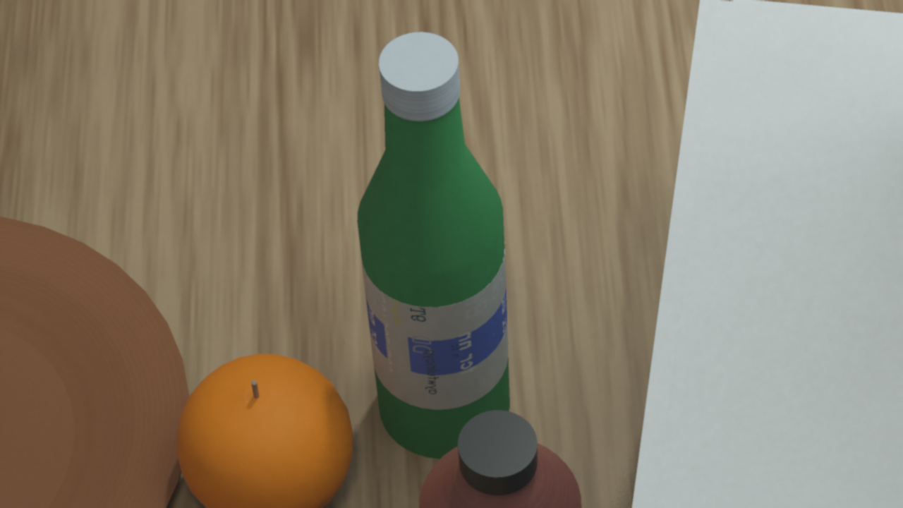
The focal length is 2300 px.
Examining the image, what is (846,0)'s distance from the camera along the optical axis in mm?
1194

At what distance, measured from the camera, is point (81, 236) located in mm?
1119

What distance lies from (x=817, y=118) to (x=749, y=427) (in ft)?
0.46

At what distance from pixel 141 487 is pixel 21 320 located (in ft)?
0.39

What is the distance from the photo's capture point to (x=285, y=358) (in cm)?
99.7

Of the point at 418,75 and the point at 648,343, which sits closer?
the point at 418,75

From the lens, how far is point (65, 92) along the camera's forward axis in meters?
1.18

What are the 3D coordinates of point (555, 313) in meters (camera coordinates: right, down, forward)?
(0.049, 0.028, 1.079)

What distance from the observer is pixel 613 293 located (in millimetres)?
1085

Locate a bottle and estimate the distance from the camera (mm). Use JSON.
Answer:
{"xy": [432, 257], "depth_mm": 920}

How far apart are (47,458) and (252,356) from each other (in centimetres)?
11.4

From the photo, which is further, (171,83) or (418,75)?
(171,83)

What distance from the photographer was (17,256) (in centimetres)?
109.7

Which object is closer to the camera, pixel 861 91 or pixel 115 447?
pixel 861 91

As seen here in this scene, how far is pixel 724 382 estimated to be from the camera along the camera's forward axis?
2.571 ft

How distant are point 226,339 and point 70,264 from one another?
0.08 m

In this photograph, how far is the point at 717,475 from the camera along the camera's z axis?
0.76 meters

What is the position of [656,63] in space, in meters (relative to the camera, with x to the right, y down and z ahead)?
(0.104, -0.097, 1.173)
